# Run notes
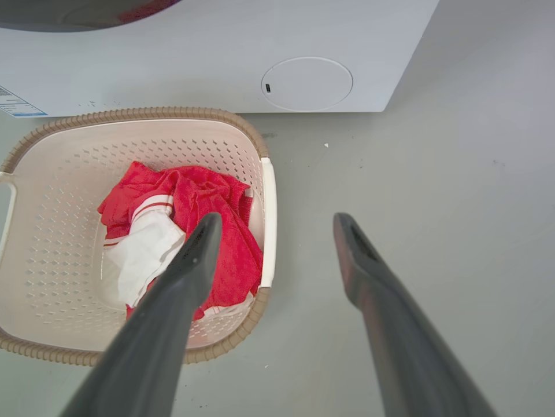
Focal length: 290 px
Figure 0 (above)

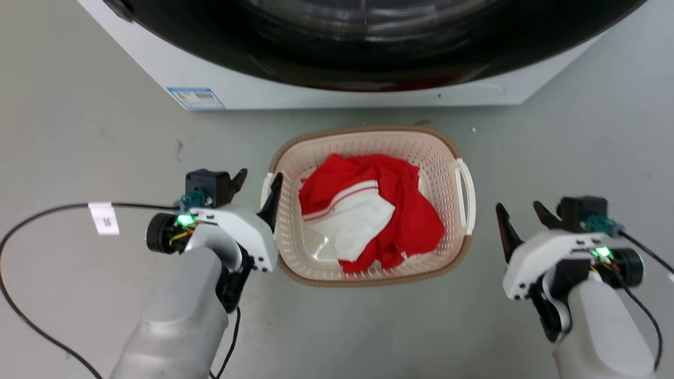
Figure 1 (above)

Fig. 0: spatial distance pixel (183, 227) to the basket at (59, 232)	7.1 inches
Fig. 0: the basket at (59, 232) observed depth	14.3 inches
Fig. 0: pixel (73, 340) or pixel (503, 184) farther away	Pixel (503, 184)
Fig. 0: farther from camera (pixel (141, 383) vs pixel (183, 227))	Pixel (183, 227)
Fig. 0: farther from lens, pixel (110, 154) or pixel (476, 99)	Pixel (476, 99)
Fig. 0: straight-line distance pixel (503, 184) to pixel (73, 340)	22.1 inches
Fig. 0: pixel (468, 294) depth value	14.6 inches
